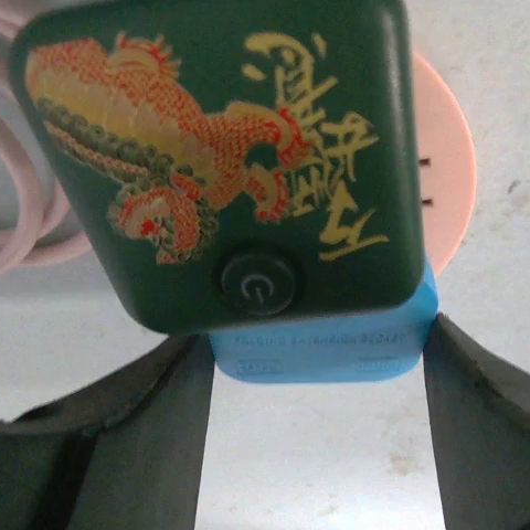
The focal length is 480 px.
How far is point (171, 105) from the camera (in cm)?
6.8
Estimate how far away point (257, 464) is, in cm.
26.4
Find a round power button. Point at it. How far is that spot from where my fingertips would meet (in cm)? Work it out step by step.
Where the fingertips would meet: at (323, 322), depth ≈ 14.9 cm
Round power button: at (257, 275), depth ≈ 8.1 cm
Forward = object depth − fingertip depth = 8.1 − 14.9 = -6.8 cm
Right of the fingertips ≈ -1.0 cm
Down from the fingertips ≈ -1.6 cm
Total distance = √(forward² + right² + down²) = √((-6.8)² + (-1.0)² + (-1.6)²) = 7.1 cm
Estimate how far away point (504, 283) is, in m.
0.193
